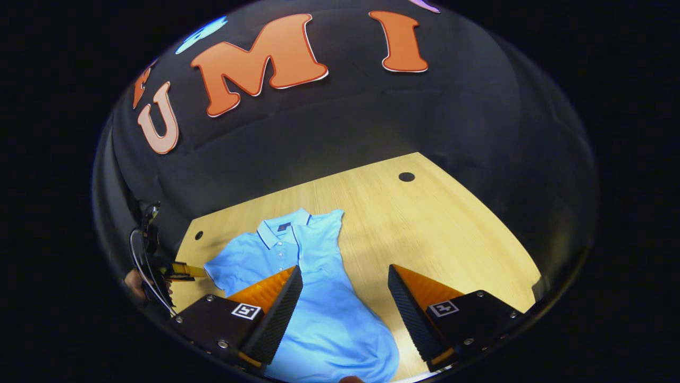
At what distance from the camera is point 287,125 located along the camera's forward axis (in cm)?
42.9

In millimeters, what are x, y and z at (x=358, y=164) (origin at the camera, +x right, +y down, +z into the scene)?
(65, -108, 588)

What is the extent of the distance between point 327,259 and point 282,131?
0.392 metres

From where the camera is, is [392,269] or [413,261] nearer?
[392,269]

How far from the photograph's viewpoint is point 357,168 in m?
0.601

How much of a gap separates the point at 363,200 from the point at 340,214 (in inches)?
3.47

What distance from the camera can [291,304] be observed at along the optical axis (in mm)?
95

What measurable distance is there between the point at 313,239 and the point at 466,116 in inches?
27.45

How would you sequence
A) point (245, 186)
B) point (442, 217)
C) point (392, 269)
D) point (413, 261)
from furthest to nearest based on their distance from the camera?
point (245, 186) → point (442, 217) → point (413, 261) → point (392, 269)

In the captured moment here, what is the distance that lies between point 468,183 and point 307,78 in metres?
0.723

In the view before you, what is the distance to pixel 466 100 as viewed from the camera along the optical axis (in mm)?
397

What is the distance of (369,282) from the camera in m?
0.261

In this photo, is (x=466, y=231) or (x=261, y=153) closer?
(x=466, y=231)

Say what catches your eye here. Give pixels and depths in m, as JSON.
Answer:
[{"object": "bare table", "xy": [451, 234], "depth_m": 0.293}, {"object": "shirt", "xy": [313, 298], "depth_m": 0.246}]

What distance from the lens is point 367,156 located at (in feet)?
1.866

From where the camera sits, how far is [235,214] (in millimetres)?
547

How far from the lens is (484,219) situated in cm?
28.8

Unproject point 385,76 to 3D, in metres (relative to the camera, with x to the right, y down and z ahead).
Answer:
(0.122, -0.357, 0.355)
